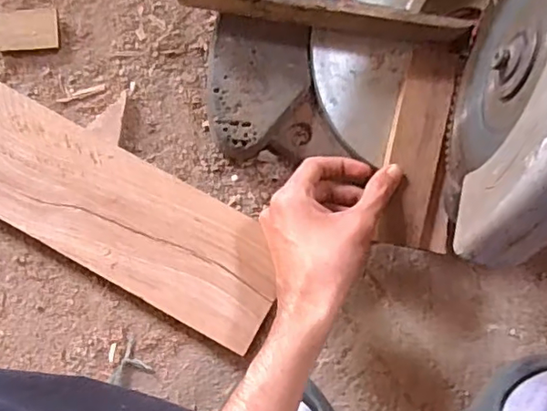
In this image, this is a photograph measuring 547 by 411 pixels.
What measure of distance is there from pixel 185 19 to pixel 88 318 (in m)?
0.285

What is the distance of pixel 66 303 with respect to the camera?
0.486 metres

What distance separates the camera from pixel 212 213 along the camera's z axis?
484 millimetres

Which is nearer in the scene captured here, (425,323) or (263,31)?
(263,31)

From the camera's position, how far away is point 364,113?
1.538 ft

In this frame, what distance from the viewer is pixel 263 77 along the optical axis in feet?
1.522

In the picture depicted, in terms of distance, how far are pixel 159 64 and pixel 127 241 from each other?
6.38 inches

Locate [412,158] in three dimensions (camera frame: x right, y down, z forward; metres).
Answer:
(0.102, -0.034, 0.460)

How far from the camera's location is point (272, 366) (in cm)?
35.8

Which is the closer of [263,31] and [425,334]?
[263,31]

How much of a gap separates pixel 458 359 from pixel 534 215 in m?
0.250

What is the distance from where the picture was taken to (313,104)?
47.9 centimetres

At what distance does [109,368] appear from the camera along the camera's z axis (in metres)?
0.483

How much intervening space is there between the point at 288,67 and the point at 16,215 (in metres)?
0.268

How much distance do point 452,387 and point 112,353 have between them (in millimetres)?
304

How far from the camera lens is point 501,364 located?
1.673ft

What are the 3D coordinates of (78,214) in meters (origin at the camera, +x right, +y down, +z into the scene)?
(-0.176, 0.008, 0.476)

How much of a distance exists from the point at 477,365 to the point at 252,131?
11.12 inches

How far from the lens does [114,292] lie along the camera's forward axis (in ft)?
1.596

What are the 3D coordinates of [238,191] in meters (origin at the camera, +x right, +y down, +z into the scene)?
(-0.034, -0.011, 0.501)
